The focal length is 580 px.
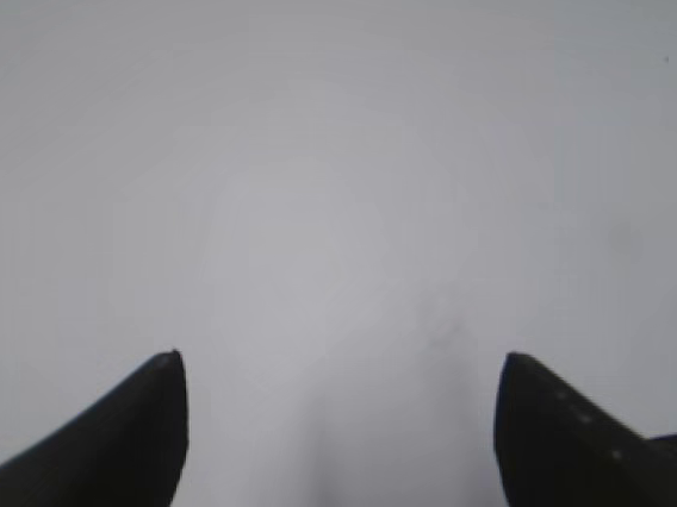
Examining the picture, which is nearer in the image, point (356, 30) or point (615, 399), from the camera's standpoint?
point (615, 399)

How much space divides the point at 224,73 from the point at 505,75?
0.168 metres

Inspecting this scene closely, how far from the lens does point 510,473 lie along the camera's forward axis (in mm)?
112

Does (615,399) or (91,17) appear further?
(91,17)

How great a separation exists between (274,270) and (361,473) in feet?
0.370

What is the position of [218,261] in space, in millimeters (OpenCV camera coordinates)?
(-67, 4, 325)

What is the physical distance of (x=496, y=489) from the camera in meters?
0.284

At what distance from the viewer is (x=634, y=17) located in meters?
0.355

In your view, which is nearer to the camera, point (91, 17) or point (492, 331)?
point (492, 331)

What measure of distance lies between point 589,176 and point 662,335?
0.092 metres

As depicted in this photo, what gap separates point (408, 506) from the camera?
0.286m

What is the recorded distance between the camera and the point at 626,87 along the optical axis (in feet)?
1.130

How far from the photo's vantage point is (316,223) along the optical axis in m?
0.329

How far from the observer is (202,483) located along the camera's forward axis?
0.955 ft

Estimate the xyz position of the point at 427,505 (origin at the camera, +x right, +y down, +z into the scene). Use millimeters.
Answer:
(42, 120, 286)

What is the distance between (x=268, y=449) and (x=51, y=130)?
22.5 centimetres

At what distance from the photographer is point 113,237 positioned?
329 mm

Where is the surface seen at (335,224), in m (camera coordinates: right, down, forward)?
(-0.002, -0.016, 0.329)

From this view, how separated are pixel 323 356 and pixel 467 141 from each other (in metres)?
0.148

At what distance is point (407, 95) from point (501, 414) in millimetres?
263

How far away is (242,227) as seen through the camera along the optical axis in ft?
1.080
